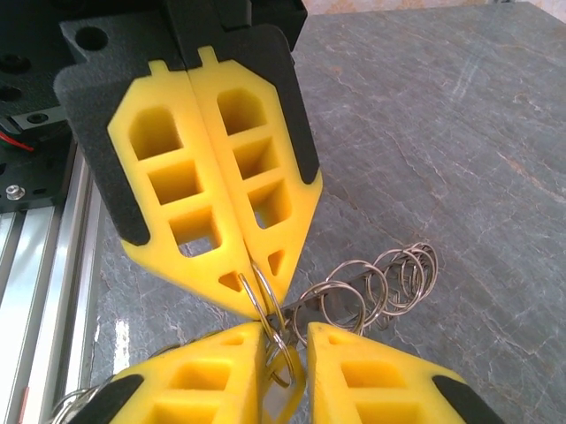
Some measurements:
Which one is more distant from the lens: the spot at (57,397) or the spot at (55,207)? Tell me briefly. My answer is the spot at (55,207).
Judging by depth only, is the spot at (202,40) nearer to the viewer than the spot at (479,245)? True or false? True.
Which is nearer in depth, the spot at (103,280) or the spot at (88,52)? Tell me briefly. Pretty sure it's the spot at (88,52).
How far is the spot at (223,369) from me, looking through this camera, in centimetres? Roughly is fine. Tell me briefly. Depth: 7 cm.
